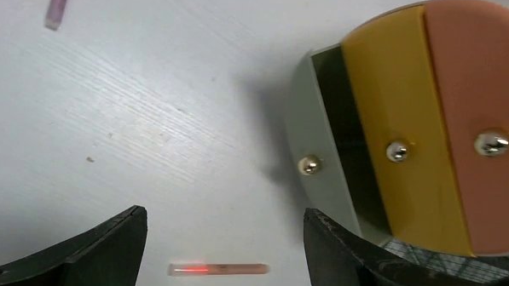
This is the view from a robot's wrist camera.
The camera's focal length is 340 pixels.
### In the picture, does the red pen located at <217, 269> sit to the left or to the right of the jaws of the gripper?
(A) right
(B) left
(B) left

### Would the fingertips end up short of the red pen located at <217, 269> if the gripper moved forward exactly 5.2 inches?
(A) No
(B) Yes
(A) No

